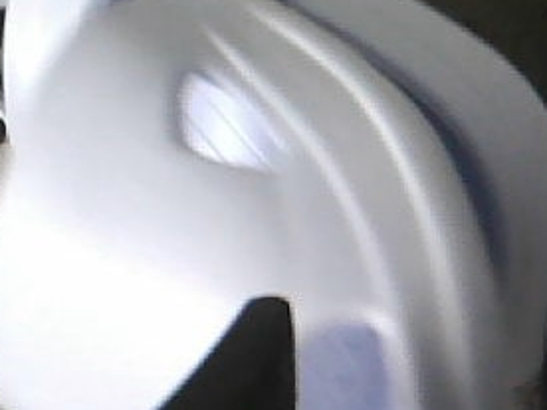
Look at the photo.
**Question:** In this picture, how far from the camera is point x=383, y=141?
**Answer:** Around 5.9 inches.

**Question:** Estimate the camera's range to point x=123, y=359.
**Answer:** Around 7.9 inches.

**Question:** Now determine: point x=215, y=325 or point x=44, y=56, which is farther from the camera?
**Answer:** Point x=44, y=56.

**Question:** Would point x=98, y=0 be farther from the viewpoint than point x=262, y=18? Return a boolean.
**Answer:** True

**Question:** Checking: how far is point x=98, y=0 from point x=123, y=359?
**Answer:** Around 3.1 inches.

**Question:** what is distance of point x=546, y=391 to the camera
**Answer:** Around 4.6 inches.

